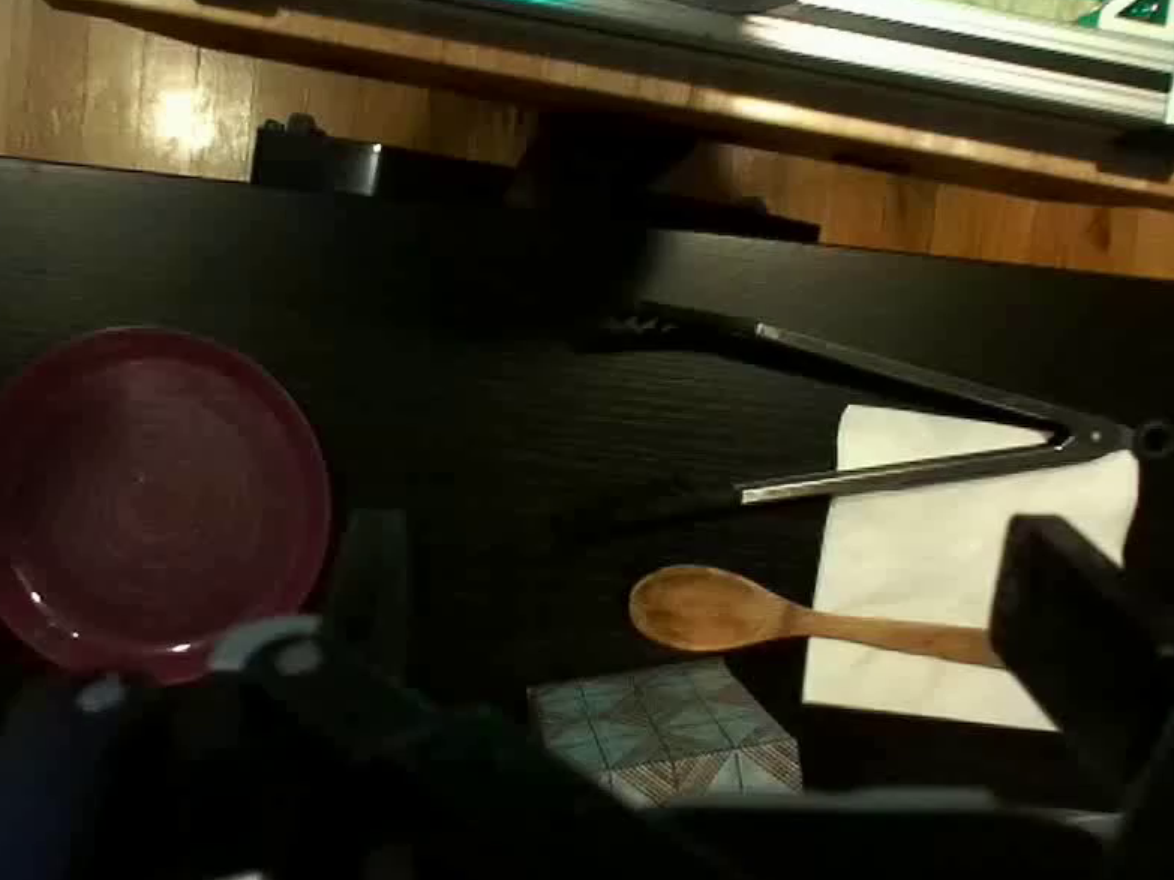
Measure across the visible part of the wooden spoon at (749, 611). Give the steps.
True size ≈ 17.6 cm
Edge pixels: (627, 605), (941, 622)
Apparent size = √((941 - 627)² + (622 - 605)²) = 314 px
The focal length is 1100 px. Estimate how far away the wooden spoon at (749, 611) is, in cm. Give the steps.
Distance from the camera = focal length · true size / apparent size = 1100 · 17.6 / 314 = 61.7 cm
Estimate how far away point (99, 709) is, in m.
0.10
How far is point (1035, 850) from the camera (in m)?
0.09
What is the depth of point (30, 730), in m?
0.10
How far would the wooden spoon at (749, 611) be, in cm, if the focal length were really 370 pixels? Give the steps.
Distance from the camera = focal length · true size / apparent size = 370 · 17.6 / 314 = 20.7 cm
